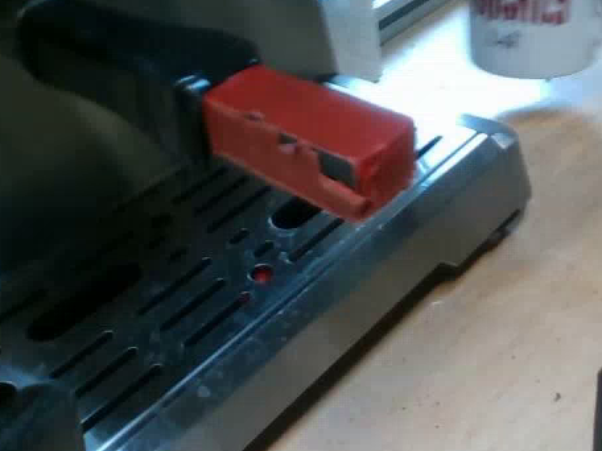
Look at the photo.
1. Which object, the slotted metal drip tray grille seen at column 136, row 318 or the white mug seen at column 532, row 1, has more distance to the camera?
The white mug.
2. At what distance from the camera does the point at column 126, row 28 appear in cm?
20.1cm.
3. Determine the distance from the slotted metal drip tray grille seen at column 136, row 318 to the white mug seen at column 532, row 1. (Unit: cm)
29.6cm.
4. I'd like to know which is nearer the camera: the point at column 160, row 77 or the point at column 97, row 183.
The point at column 160, row 77.
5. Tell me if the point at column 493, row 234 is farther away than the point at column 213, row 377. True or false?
True.
